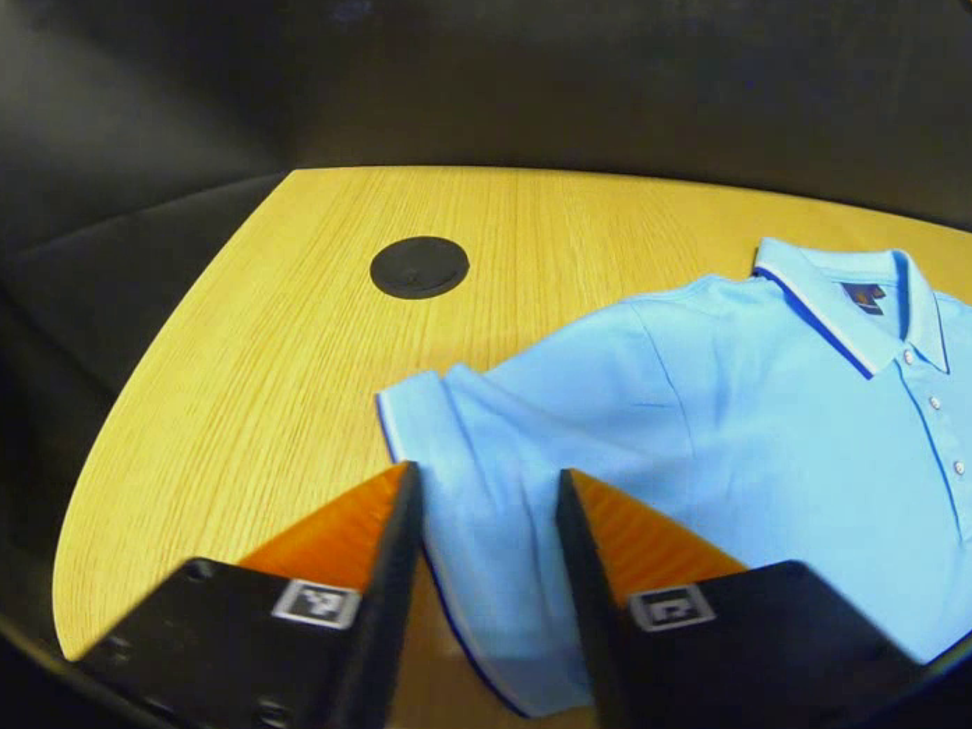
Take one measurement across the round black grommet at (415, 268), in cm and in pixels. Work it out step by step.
True size ~ 5.6 cm
Endpoints: (370, 274), (467, 262)
Size in pixels = sqrt((467 - 370)**2 + (274 - 262)**2) = 98 px
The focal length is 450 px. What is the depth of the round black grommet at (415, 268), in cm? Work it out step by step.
Depth = focal length * true size / size in pixels = 450 * 5.6 / 98 = 25.7 cm
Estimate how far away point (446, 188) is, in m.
0.31
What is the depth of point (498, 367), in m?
0.19
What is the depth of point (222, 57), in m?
0.23
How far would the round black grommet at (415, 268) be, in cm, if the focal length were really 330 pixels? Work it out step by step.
Depth = focal length * true size / size in pixels = 330 * 5.6 / 98 = 18.9 cm
